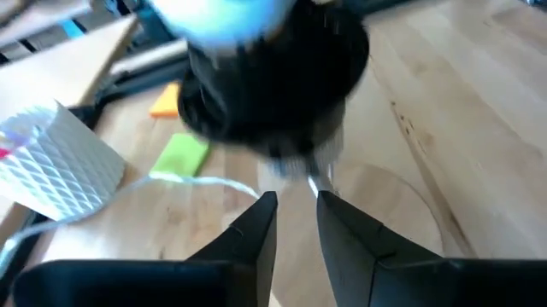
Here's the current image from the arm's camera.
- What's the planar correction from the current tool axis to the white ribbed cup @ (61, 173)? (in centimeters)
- left 26.5 cm and down 7.6 cm
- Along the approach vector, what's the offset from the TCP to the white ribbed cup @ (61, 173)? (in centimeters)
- 20.2 cm
